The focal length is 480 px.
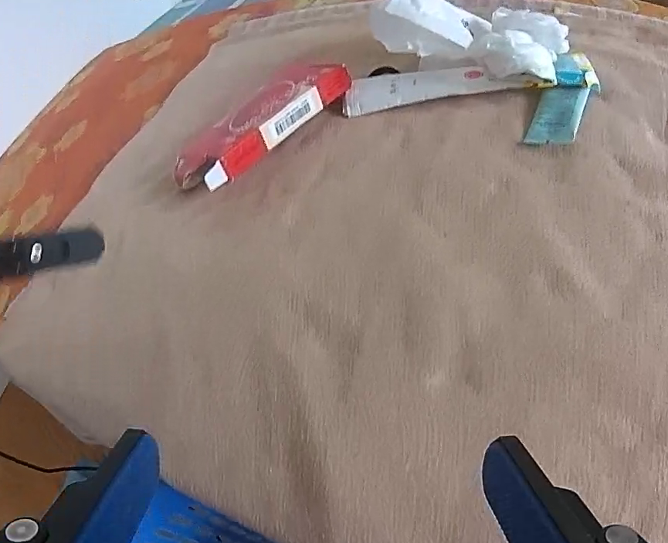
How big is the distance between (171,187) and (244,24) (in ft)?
1.088

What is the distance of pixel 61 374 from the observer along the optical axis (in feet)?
1.006

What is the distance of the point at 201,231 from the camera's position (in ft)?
1.115

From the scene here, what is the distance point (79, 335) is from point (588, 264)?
13.73 inches

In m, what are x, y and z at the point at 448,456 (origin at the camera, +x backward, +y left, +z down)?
(-0.202, -0.053, 0.084)

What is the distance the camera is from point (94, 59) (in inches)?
35.06

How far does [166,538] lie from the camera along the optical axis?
1.033 ft

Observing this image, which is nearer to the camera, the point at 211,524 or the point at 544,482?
the point at 544,482

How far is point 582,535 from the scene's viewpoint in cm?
6.9

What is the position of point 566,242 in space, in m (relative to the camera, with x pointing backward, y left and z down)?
(-0.248, -0.132, -0.018)

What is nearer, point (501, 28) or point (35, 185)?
point (501, 28)

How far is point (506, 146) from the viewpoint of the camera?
0.305 metres

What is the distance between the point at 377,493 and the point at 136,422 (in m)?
0.155

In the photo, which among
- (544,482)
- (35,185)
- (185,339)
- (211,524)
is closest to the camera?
(544,482)

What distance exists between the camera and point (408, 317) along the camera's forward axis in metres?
0.248

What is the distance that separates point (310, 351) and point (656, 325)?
0.188 metres

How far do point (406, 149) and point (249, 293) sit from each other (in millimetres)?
150

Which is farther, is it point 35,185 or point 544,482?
point 35,185

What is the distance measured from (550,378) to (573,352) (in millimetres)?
18

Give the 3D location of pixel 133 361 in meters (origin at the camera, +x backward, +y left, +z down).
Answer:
(-0.290, 0.132, 0.058)

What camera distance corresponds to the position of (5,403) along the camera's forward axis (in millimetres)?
780

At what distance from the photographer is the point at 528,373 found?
212mm

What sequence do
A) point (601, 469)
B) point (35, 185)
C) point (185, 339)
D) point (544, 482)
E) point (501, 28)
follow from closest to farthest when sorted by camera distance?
point (544, 482) → point (601, 469) → point (185, 339) → point (501, 28) → point (35, 185)
